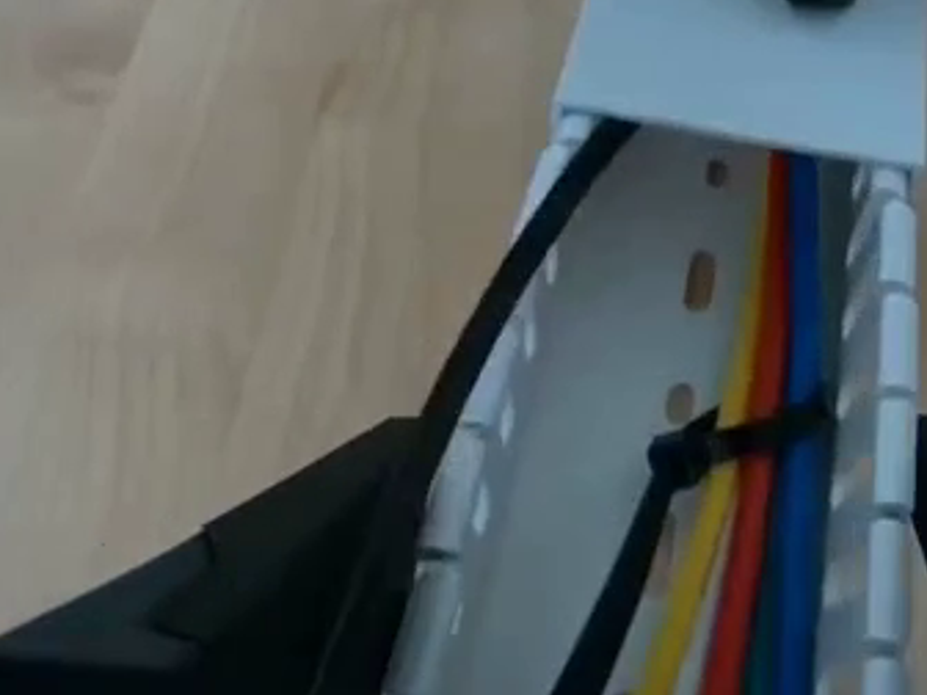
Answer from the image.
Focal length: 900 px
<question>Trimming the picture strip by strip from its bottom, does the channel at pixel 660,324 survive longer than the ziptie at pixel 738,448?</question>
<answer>yes</answer>
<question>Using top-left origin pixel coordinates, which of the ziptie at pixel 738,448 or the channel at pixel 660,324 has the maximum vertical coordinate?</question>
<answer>the ziptie</answer>
